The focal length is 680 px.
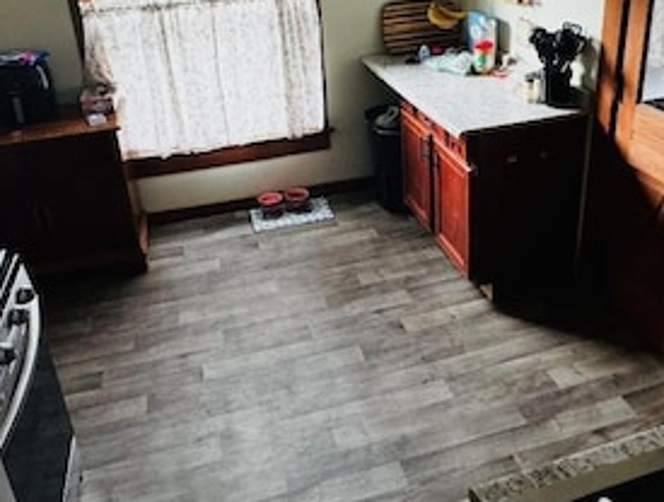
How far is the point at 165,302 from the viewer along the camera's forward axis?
10.5 feet

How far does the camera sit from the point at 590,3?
2.55 metres

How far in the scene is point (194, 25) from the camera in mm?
3305

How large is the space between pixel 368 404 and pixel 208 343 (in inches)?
29.7

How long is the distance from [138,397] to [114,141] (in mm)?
1148

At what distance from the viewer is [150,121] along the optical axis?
349cm

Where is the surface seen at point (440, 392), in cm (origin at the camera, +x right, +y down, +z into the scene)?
(40, 49, 259)

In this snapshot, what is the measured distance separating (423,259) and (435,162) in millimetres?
510

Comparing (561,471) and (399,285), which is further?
(399,285)

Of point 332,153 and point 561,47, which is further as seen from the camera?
point 332,153

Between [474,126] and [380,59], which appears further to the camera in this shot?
[380,59]

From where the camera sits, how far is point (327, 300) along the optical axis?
3.12 metres

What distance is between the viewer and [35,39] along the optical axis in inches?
125

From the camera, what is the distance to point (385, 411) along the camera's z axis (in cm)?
254

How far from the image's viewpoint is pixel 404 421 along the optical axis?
98.2 inches

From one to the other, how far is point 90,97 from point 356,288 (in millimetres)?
1562

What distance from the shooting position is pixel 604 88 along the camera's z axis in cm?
259

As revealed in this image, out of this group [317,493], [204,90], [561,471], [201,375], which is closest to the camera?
[561,471]

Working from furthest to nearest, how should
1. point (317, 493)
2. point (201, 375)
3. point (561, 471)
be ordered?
point (201, 375) > point (317, 493) > point (561, 471)

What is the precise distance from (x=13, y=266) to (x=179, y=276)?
1.33 meters

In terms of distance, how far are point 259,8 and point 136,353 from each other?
5.75 feet

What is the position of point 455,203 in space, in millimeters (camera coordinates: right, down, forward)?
(544, -226, 2981)

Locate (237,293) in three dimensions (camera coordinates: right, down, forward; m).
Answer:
(-0.43, 0.17, 3.23)
